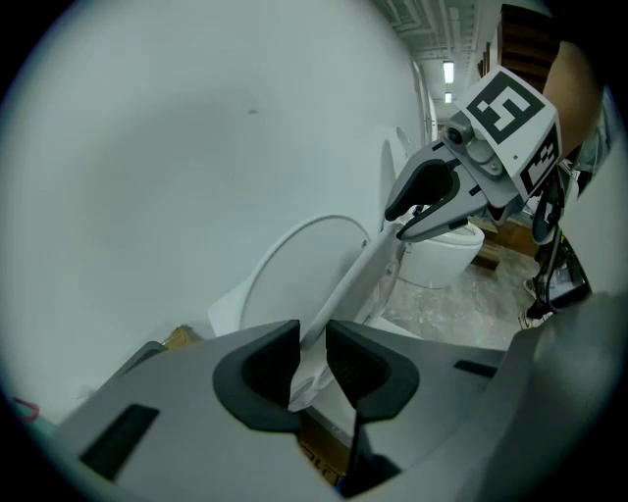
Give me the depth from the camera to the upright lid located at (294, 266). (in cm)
20.7 centimeters from the camera.
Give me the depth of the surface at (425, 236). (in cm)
13.9 centimeters from the camera.
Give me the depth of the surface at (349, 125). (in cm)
51.4 centimeters from the camera.
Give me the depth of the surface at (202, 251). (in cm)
29.7 centimeters from the camera.
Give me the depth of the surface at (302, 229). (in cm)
20.4 centimeters from the camera.
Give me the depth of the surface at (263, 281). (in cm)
17.6 centimeters from the camera.
